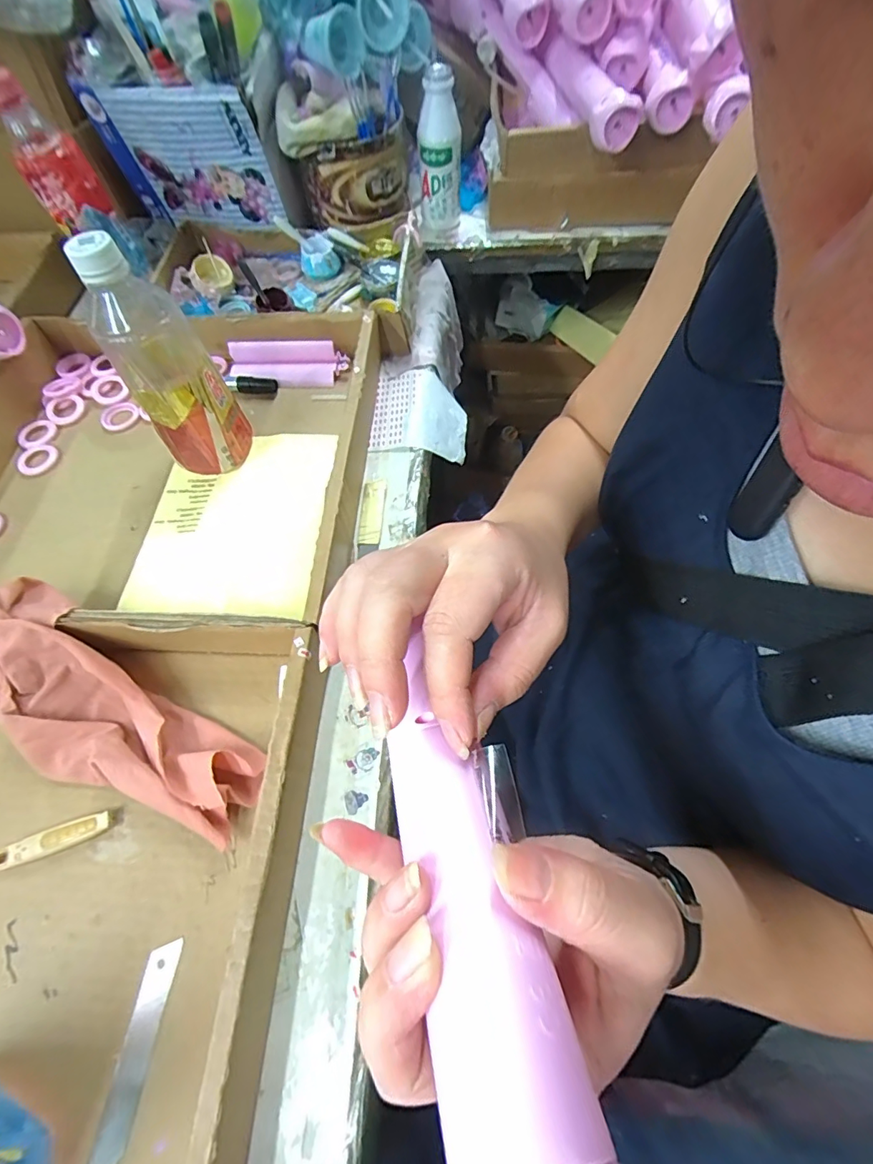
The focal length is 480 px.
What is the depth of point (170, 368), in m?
0.356
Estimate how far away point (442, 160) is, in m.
0.561
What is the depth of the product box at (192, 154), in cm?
54.0
